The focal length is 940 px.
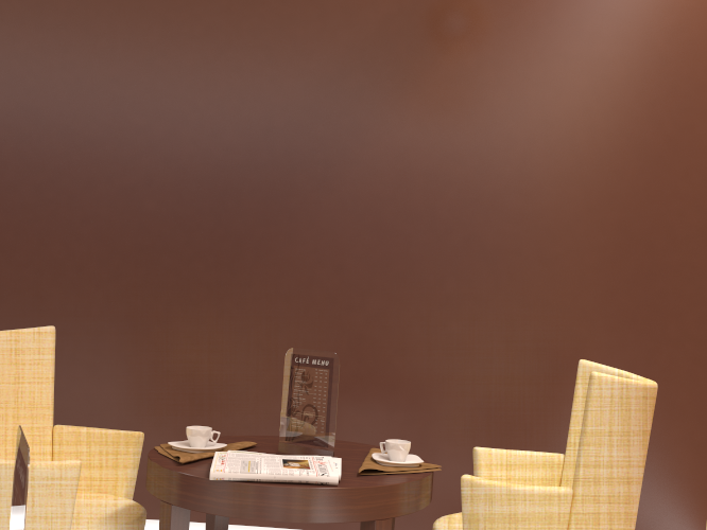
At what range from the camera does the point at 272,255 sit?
439 cm

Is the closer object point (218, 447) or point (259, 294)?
point (218, 447)

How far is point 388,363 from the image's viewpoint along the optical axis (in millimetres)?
4328

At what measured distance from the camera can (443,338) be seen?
14.1 ft

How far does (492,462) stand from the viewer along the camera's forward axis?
3.34 meters

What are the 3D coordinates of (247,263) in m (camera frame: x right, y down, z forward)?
(-0.49, -0.01, 4.39)

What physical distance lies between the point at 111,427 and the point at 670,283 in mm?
2627

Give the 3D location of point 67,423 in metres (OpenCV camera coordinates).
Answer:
(-1.32, 0.73, 4.36)

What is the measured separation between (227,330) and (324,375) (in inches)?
60.9

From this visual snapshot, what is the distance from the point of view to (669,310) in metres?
4.17

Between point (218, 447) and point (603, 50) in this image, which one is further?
point (603, 50)

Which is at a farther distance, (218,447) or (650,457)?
(650,457)

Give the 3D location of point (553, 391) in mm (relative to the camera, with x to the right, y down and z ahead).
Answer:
(906, 574, 4233)

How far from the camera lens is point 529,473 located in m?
3.33

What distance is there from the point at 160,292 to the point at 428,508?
159 centimetres

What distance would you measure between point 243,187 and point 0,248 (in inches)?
45.1

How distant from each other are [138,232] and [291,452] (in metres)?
1.80

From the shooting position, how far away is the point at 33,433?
3.23 m

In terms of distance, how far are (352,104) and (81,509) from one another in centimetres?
225

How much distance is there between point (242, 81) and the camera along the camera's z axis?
442 centimetres

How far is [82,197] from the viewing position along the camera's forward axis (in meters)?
4.40
